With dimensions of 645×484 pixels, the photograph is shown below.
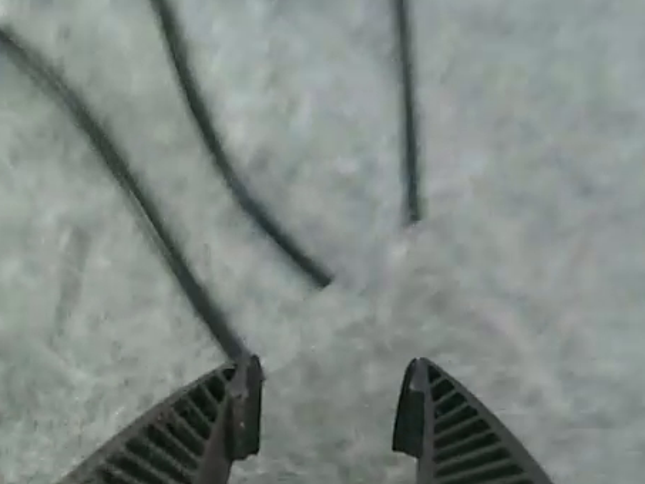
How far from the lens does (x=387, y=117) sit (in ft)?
0.74

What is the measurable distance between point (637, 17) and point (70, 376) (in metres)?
0.28

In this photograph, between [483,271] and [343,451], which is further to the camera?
[483,271]

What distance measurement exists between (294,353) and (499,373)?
0.07 meters

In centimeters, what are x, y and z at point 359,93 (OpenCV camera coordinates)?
(1.3, -5.1, 22.5)

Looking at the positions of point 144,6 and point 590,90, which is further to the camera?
point 590,90

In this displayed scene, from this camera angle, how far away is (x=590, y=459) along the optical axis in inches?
8.17

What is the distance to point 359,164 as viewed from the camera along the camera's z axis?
0.703 ft

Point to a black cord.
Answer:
(130, 195)

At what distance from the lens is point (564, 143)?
25.2 cm

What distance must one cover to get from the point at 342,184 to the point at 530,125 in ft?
0.28

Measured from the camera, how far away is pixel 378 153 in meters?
0.22

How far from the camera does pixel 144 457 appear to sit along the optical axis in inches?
3.85

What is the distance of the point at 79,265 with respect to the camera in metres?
0.17

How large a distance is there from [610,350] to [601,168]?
0.07m

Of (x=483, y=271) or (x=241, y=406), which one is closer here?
(x=241, y=406)

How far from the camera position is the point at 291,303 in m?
0.19

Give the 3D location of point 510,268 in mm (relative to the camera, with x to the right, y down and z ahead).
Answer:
(65, 9, 221)
